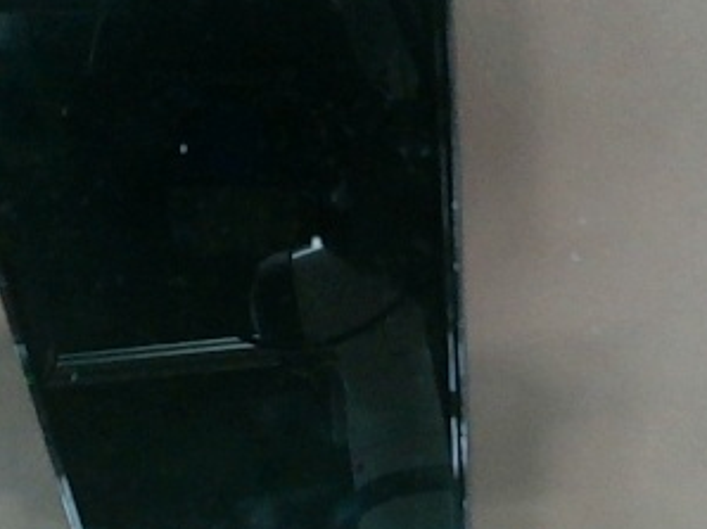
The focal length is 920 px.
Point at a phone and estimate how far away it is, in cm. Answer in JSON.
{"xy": [198, 112], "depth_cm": 12.5}
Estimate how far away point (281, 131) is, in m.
0.127
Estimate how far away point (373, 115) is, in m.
0.127
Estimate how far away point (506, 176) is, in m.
0.148
